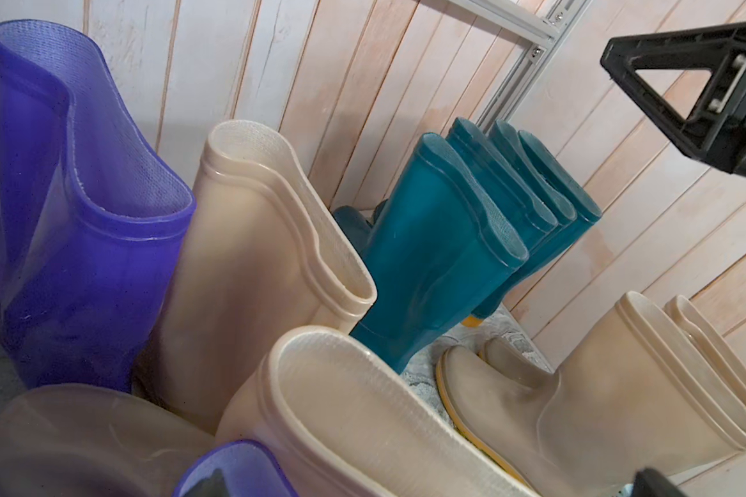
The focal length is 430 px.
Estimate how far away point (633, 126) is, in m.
0.69
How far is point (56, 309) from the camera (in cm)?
25.2
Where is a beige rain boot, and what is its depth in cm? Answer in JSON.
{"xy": [625, 411], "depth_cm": 43.1}
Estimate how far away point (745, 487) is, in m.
0.65
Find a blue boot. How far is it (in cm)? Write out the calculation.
Pixel: (446, 249)
Endpoints: (379, 216), (469, 313)
Apparent size = sqrt((469 - 379)^2 + (313 - 216)^2) = 132 px
Real size ≈ 13.7 cm
Distance = focal length * real size / apparent size = 430 * 13.7 / 132 = 44.6 cm
